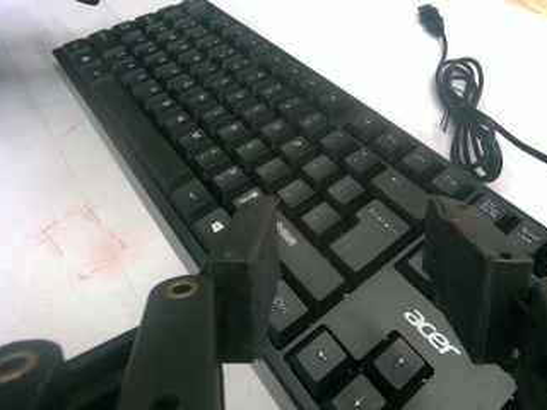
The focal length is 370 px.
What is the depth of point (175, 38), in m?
0.270
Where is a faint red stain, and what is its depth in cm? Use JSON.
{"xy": [79, 238], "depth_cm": 18.6}
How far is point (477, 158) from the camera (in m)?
0.207
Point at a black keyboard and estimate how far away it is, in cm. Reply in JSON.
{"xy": [229, 123], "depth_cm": 20.9}
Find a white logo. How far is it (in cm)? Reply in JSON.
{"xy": [438, 340], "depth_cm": 13.5}
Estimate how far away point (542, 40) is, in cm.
30.6
